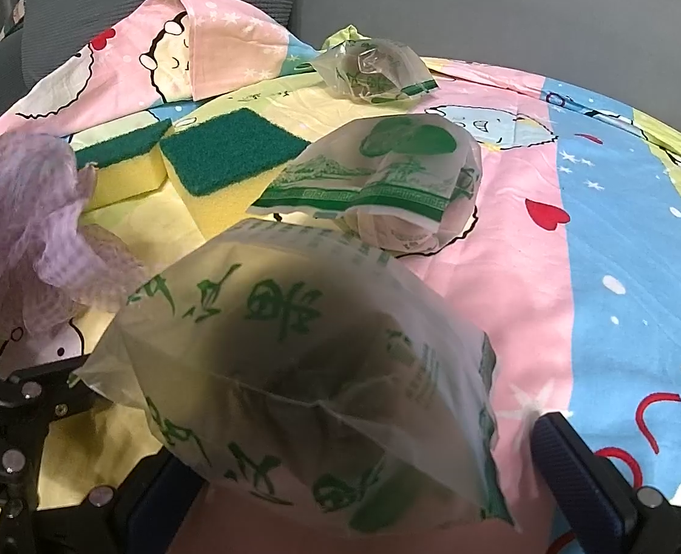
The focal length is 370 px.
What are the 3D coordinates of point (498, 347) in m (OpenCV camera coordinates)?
(0.054, 0.023, 0.118)

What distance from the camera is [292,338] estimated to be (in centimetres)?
6.5

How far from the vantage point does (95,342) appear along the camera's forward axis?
0.438 ft

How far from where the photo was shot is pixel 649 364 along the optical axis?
106 millimetres

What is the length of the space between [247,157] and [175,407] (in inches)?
5.33

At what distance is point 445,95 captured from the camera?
32.2cm

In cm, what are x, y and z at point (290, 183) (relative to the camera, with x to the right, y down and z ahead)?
(-1.7, -3.1, 12.2)

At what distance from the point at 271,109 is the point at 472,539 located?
12.61 inches

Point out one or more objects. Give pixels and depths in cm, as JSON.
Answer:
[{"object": "patterned bedsheet", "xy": [587, 254], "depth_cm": 15.2}]

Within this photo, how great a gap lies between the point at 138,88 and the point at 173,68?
0.148ft

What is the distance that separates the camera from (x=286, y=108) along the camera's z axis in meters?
0.295

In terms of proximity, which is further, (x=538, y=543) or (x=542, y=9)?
(x=542, y=9)

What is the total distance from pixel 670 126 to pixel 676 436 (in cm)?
47.9

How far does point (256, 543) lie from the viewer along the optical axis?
0.080 m

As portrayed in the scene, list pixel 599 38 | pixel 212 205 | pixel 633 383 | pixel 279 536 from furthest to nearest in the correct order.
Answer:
1. pixel 599 38
2. pixel 212 205
3. pixel 633 383
4. pixel 279 536

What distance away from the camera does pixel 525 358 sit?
0.114 meters

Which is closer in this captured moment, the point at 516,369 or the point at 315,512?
the point at 315,512

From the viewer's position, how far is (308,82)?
0.355 metres
